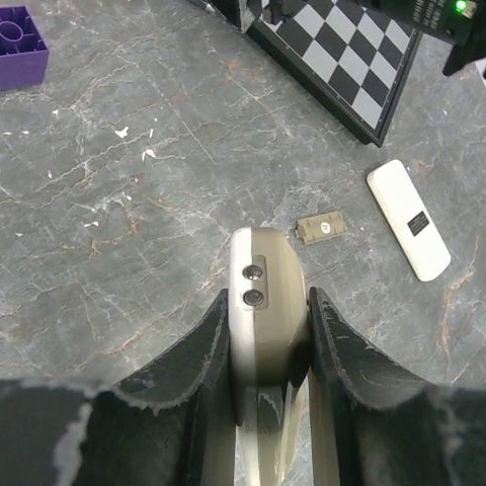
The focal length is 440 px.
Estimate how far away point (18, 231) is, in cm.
27.5
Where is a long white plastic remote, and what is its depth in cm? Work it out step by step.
Pixel: (391, 184)
Edge pixels: (381, 166), (439, 275)
Apparent size = √((439 - 381)² + (275 - 166)²) = 123 px
Real size ≈ 13.5 cm
Depth = focal length × real size / apparent size = 440 × 13.5 / 123 = 48.3 cm
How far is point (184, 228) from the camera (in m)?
0.339
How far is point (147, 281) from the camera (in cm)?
31.2
